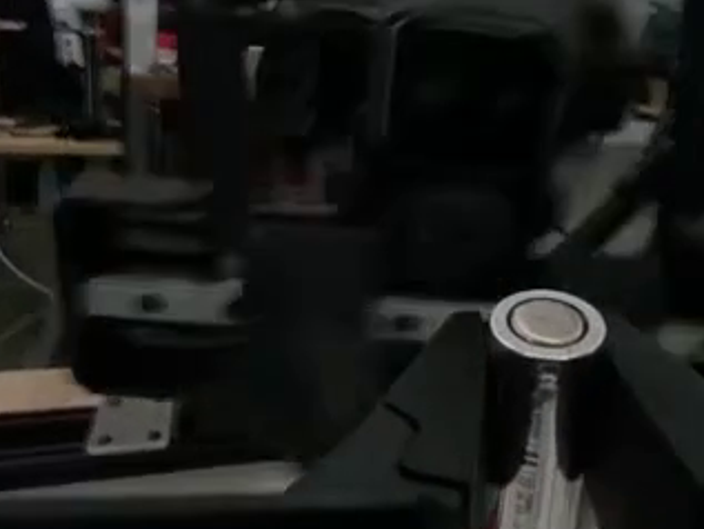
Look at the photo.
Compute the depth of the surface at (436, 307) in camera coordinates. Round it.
17 cm
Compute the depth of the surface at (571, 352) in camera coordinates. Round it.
9 cm
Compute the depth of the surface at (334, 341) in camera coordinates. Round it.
15 cm
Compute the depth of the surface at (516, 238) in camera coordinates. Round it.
17 cm
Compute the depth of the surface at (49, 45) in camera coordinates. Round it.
321 cm
